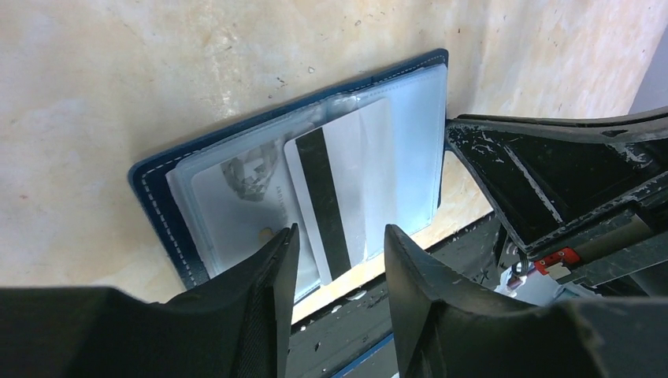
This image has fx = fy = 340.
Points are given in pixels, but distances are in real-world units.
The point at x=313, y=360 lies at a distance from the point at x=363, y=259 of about 7.6 centimetres.
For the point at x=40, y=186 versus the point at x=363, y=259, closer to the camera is the point at x=40, y=186.
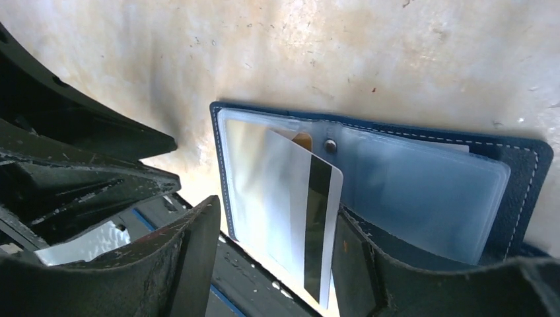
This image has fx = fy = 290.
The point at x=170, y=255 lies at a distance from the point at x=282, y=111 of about 9.8 centimetres.
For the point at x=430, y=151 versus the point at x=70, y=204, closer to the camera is the point at x=430, y=151.
